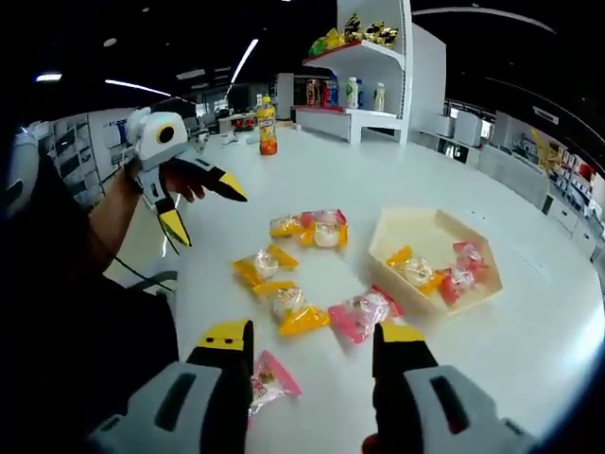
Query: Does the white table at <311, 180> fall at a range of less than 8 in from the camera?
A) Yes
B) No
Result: B
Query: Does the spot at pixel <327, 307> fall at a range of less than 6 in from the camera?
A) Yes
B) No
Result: B
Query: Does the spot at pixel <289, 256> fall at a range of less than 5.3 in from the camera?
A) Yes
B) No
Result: B
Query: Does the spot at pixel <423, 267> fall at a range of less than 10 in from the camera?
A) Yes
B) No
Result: A
